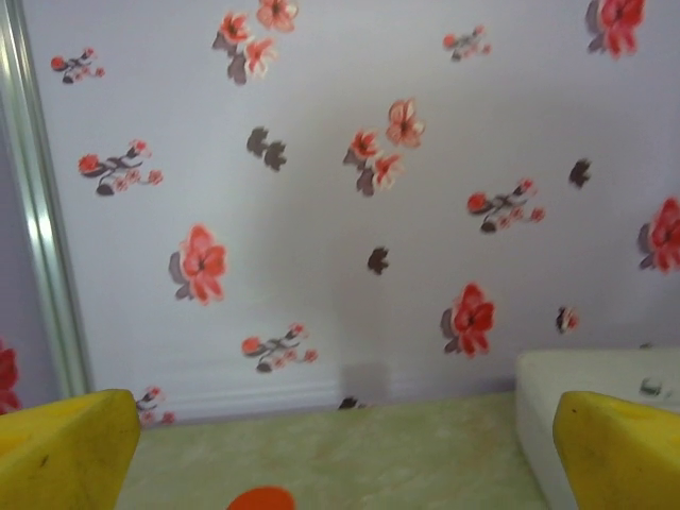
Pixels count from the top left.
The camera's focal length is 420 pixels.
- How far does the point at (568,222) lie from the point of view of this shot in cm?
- 63.8 cm
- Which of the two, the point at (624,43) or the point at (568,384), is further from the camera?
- The point at (624,43)
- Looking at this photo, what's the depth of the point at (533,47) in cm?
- 59.7 cm
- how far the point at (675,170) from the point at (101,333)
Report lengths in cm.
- 91.2 cm
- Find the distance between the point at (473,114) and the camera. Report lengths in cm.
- 60.8 cm
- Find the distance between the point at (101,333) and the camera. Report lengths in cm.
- 63.4 cm
